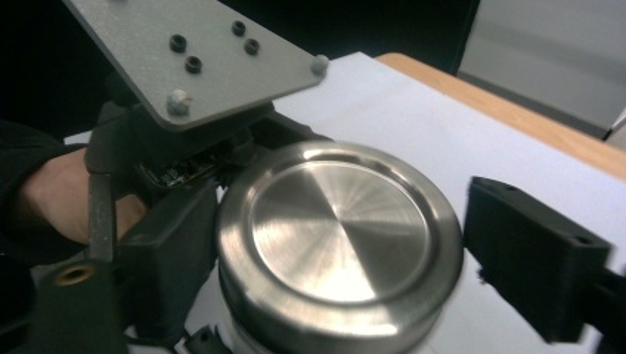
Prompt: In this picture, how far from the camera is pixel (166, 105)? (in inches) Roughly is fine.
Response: ~3 in

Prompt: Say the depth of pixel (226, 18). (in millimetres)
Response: ~96 mm

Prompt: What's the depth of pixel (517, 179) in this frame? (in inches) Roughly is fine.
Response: ~14 in

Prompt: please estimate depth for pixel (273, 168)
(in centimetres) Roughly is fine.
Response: ~9 cm

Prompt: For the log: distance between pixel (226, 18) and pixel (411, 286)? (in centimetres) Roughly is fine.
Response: ~9 cm

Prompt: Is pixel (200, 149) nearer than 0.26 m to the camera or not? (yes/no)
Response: yes

